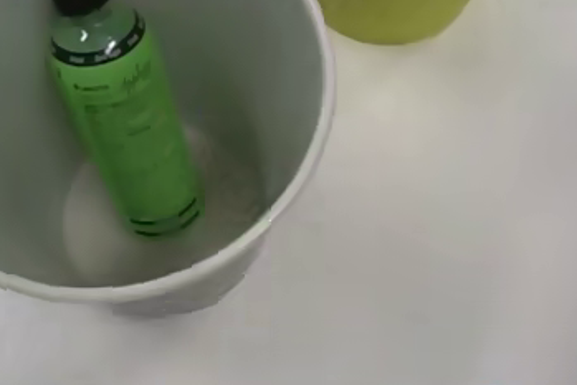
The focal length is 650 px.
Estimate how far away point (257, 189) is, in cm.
50.0
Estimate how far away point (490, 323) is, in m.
0.489
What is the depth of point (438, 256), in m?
0.504
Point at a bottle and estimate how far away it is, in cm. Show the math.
Location: (113, 80)
Edges: (70, 111), (165, 74)
Size in the image = sqrt((165 - 70)^2 + (111 - 74)^2) = 102 px
True size ≈ 6.0 cm
Depth = focal length * true size / size in the image = 650 * 6.0 / 102 = 38.2 cm
